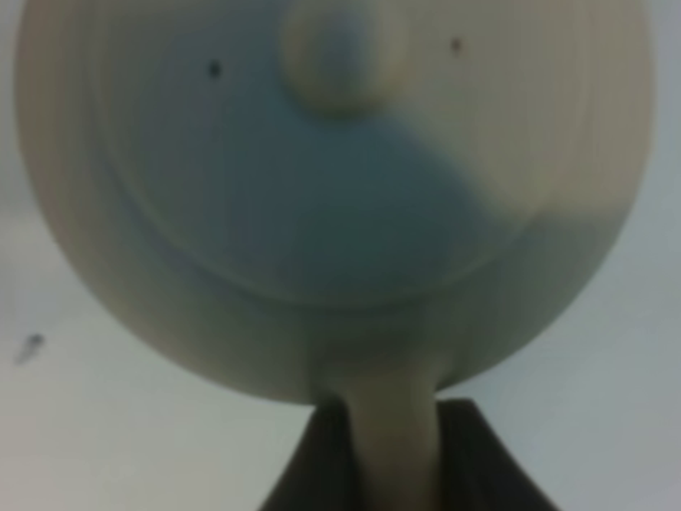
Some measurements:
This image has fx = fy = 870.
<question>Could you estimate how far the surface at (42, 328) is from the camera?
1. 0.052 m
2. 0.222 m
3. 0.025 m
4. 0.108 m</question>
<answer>2.</answer>
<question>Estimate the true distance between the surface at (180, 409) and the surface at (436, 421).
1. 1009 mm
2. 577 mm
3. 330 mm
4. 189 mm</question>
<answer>4.</answer>
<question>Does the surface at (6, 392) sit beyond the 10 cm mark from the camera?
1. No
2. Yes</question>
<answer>2.</answer>
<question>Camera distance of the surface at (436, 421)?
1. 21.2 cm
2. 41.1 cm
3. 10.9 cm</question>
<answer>3.</answer>
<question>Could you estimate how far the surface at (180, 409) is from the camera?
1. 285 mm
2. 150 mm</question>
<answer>1.</answer>
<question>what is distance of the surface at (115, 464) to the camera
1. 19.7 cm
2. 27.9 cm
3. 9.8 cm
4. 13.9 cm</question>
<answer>2.</answer>
